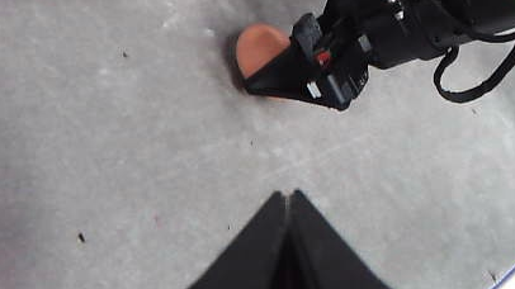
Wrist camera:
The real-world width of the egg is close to 4 cm.
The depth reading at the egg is 41 cm.
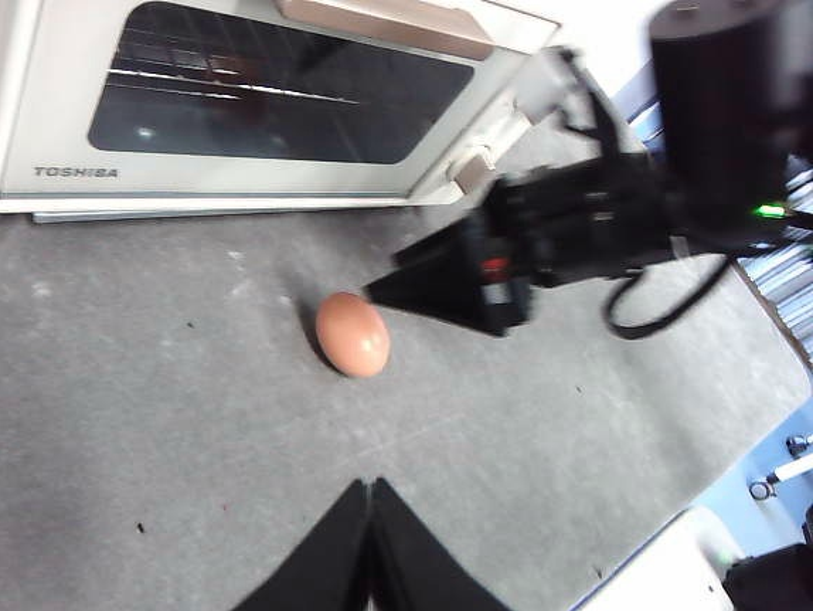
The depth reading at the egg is 40 cm.
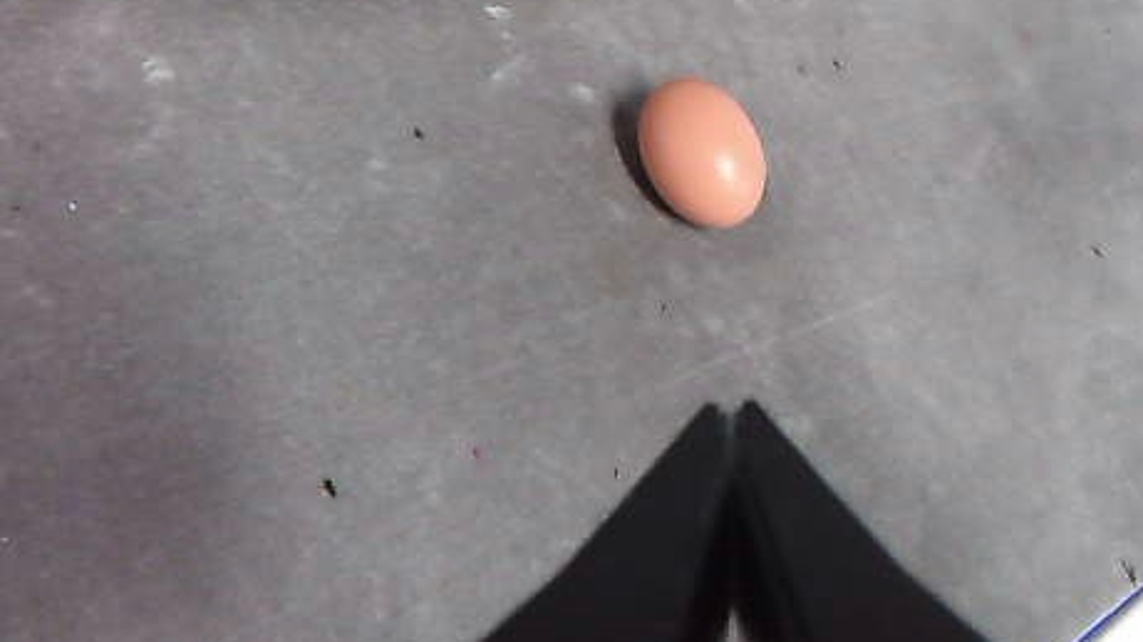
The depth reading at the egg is 40 cm.
